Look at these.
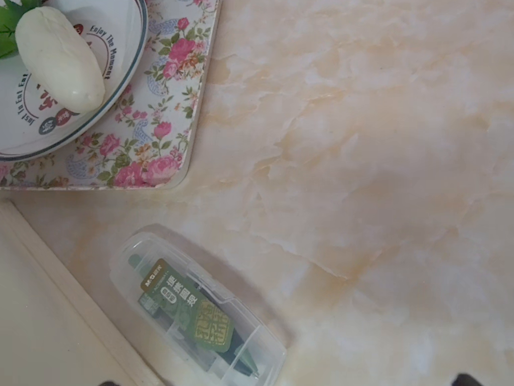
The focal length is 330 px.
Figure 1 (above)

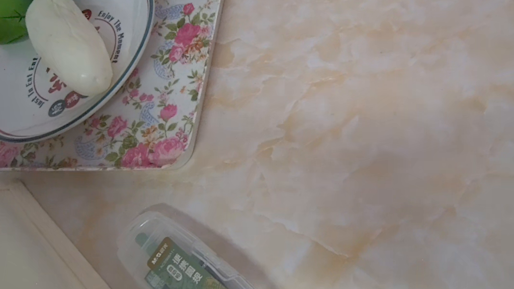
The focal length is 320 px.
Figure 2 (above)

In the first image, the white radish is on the left.
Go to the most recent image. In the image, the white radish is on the left.
